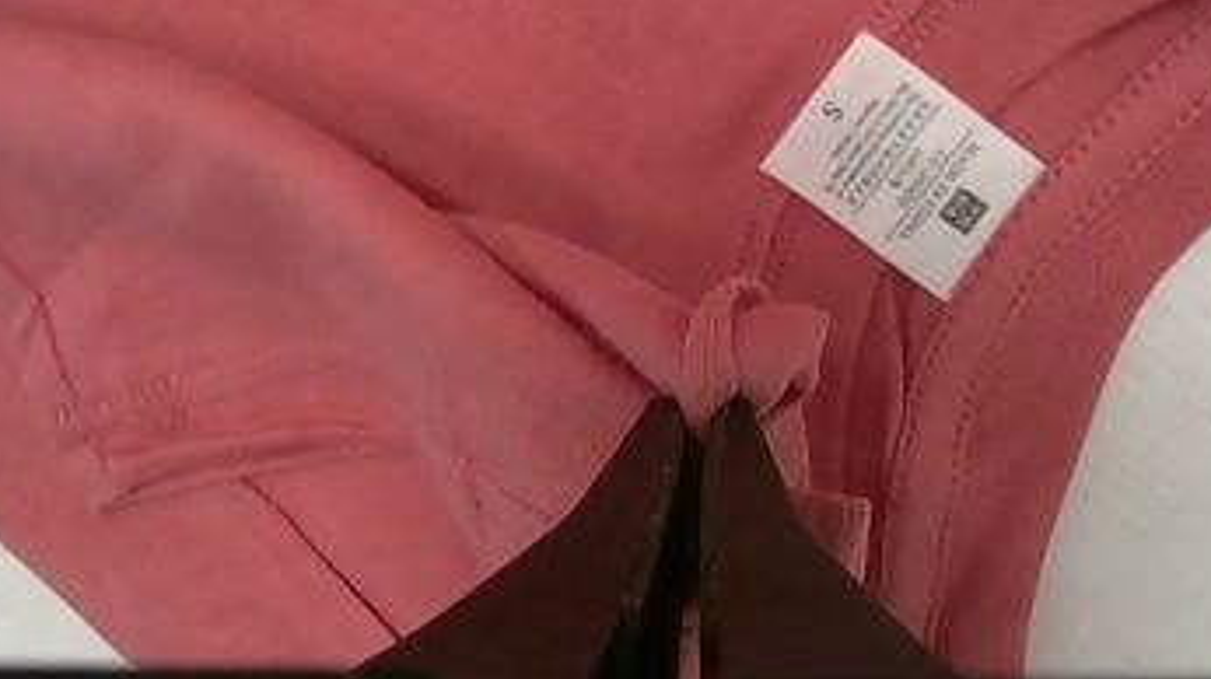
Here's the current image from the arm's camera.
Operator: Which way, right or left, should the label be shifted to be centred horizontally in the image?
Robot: Left
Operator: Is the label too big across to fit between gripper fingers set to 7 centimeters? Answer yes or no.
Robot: No
